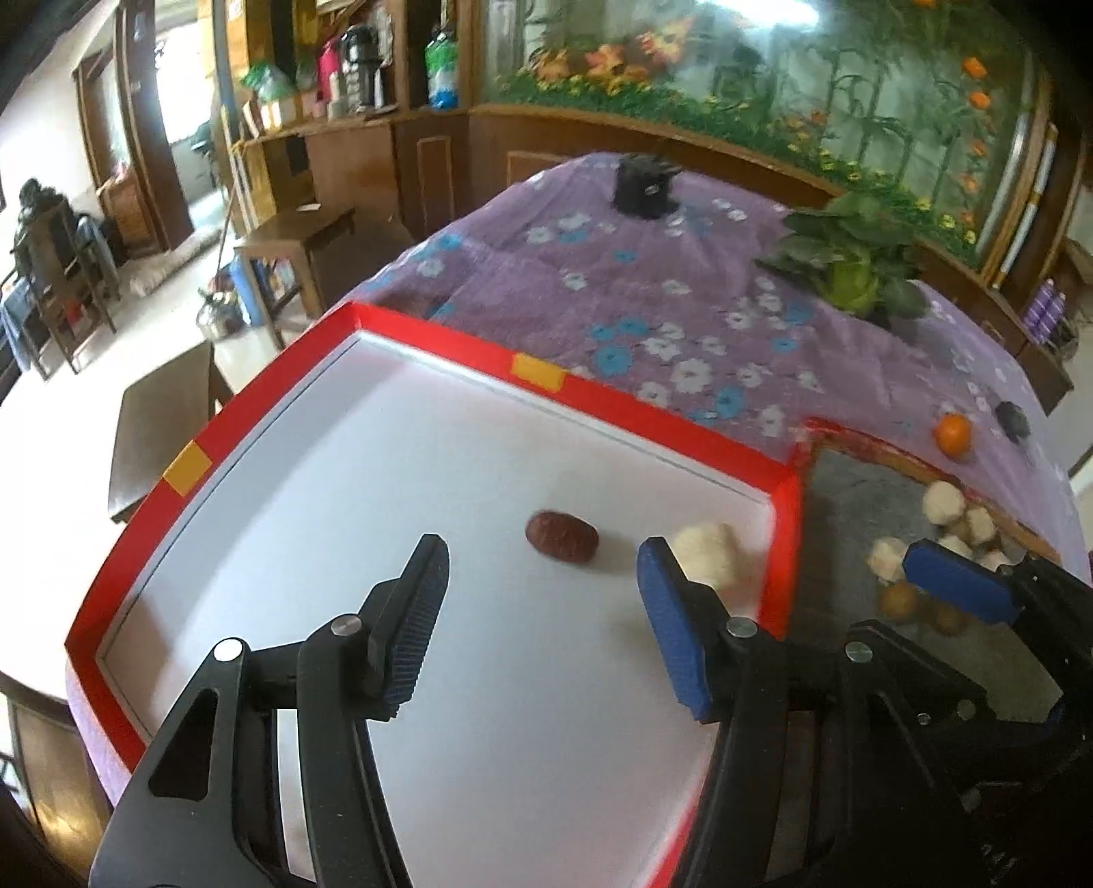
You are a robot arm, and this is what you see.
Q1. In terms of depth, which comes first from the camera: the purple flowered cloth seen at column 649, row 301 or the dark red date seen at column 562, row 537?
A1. the dark red date

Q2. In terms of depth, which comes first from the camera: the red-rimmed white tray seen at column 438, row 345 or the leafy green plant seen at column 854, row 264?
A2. the red-rimmed white tray

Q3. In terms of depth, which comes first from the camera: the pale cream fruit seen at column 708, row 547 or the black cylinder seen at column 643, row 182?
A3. the pale cream fruit

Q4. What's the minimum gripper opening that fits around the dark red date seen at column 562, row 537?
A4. 1.9 cm

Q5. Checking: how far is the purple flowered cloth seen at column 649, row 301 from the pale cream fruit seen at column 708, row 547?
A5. 20.0 cm

